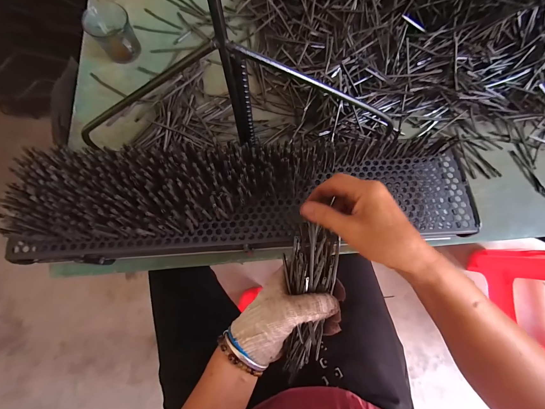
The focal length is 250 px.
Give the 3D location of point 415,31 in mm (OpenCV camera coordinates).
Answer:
(275, -331, 463)

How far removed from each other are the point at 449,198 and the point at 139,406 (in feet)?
3.869

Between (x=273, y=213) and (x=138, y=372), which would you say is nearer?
(x=273, y=213)

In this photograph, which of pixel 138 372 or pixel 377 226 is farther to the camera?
pixel 138 372

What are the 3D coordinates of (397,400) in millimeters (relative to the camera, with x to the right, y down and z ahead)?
(182, 285, 365)

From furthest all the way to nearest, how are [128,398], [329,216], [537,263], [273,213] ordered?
[128,398] > [537,263] > [273,213] > [329,216]

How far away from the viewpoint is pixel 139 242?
316 millimetres

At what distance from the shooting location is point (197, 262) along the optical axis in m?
0.399

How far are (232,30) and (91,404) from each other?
1226 millimetres

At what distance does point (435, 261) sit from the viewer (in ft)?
0.712

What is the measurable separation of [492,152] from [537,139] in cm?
9.3

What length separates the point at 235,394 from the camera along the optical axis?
26.6 centimetres

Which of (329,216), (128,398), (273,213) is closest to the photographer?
(329,216)

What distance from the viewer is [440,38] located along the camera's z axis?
45.6cm

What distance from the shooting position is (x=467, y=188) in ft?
1.100

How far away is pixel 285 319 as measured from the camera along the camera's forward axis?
0.835 feet

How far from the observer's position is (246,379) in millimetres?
268

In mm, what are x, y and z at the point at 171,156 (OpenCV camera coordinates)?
(-125, -60, 310)

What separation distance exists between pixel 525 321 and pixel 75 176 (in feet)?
4.979

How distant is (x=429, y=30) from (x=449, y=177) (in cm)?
32.5

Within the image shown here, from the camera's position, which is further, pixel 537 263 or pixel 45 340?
pixel 45 340

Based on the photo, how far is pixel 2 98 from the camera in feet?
3.244

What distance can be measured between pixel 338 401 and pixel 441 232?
0.261 metres
